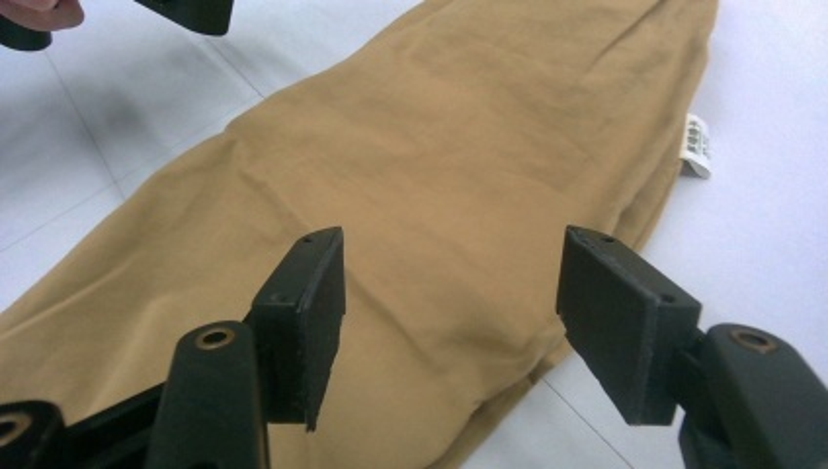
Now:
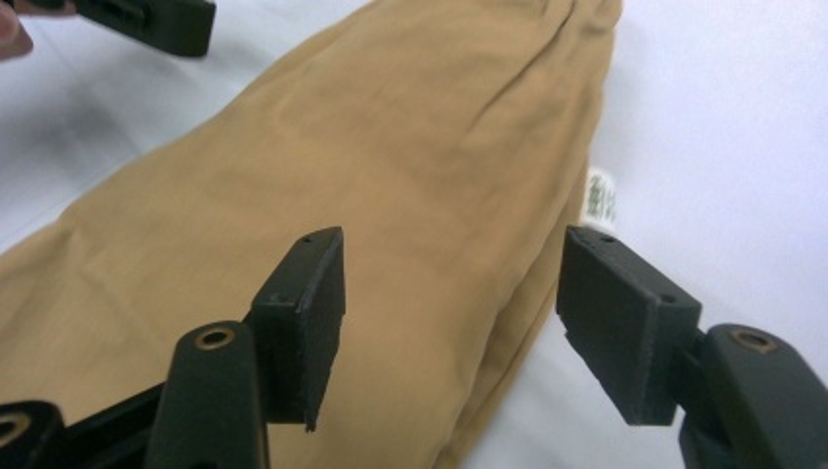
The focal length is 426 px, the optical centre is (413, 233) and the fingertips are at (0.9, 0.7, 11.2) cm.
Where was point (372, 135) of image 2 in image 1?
[496, 75]
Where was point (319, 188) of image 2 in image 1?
[449, 115]
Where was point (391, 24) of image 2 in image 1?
out of view
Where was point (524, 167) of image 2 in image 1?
[637, 101]
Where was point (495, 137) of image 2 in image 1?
[610, 77]
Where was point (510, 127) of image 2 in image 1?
[624, 70]
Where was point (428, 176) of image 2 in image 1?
[548, 109]
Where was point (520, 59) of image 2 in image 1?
[634, 13]
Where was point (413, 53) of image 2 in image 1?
[535, 6]
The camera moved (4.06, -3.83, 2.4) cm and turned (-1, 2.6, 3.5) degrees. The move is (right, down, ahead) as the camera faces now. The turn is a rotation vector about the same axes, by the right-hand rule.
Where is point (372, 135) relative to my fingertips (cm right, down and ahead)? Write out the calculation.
Same point in image 1: (496, 75)
Lens distortion: small
With the camera's turn undone = (496, 75) rotated by (1, -2.6, -3.5) degrees = (467, 63)
Disparity in x = 467 − 372 = 95 px
Pixels from centre = 467 − 413 = 54 px
Depth = (focal length × move right − pixels from centre × move ahead) / disparity = (426 × 4.06 − 54 × 2.4) / 95 = (1729.56 − 129.6) / 95 = 1599.96 / 95 = 16.8 cm
Right of the camera = (x − centre x) × depth / focal length = (372 − 413) × 16.8 / 426 = -1.6 cm
Down from the camera = (y − centre y) × depth / focal length = (135 − 233) × 16.8 / 426 = -3.9 cm
From the fingertips = (right, down, depth) − fingertips = (-1.6, -3.9, 16.8) − (0.9, 0.7, 11.2) = (-2.5, -4.6, 5.6) cm
Is that point where the fingertips would close? no
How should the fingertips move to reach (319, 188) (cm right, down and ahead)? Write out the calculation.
Same point in image 1: (449, 115)
Lens distortion: small
With the camera's turn undone = (449, 115) rotated by (1, -2.6, -3.5) degrees = (422, 106)
Disparity in x = 422 − 319 = 103 px
Pixels from centre = 422 − 413 = 9 px
Depth = (focal length × move right − pixels from centre × move ahead) / disparity = (426 × 4.06 − 9 × 2.4) / 103 = (1729.56 − 21.6) / 103 = 1707.96 / 103 = 16.6 cm
Right of the camera = (x − centre x) × depth / focal length = (319 − 413) × 16.6 / 426 = -3.7 cm
Down from the camera = (y − centre y) × depth / focal length = (188 − 233) × 16.6 / 426 = -1.8 cm
From the fingertips = (right, down, depth) − fingertips = (-3.7, -1.8, 16.6) − (0.9, 0.7, 11.2) = (-4.6, -2.5, 5.4) cm
Is that point where the fingertips would close? no
